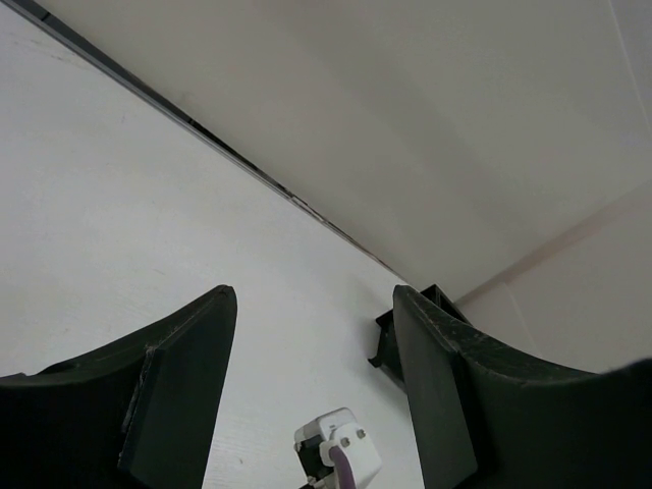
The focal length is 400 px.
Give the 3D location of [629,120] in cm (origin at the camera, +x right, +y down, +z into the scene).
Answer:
(53.9, -23.3, 70.8)

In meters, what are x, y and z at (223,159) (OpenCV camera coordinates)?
(-0.167, -0.144, 0.632)

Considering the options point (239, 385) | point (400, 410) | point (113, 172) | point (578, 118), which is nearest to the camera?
point (239, 385)

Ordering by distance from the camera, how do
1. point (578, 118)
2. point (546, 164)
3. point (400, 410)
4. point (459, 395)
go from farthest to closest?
1. point (546, 164)
2. point (578, 118)
3. point (400, 410)
4. point (459, 395)

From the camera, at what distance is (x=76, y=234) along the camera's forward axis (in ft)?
1.238

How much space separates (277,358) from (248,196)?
0.266 m

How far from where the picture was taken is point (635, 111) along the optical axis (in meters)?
0.695

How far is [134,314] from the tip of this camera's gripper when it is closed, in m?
0.292

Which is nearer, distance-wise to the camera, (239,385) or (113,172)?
(239,385)

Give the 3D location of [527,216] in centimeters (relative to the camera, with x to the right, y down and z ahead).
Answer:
(42.8, -7.3, 85.5)

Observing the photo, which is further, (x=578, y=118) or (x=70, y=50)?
(x=578, y=118)

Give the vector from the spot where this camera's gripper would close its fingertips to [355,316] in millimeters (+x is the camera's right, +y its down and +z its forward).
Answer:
(49, 94, 516)

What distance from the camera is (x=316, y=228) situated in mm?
731

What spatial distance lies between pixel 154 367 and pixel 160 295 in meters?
0.355

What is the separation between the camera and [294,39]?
560 mm

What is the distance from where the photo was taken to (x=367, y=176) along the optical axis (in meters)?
0.743

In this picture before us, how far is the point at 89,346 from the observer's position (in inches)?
13.00

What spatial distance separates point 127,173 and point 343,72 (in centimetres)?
34.1

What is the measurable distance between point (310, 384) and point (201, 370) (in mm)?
411

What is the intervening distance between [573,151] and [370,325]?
1.654 feet

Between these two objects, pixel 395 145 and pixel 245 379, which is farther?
pixel 395 145

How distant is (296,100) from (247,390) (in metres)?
0.437

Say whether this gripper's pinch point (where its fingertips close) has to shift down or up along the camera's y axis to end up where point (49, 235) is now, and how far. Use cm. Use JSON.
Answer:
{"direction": "up", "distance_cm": 2.9}

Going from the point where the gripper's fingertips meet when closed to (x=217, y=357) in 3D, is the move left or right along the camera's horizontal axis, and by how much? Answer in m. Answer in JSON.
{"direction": "left", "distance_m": 0.030}

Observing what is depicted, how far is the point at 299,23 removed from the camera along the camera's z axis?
54.6 cm

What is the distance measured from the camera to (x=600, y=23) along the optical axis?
1.915 feet

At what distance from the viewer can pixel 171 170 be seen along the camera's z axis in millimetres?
526
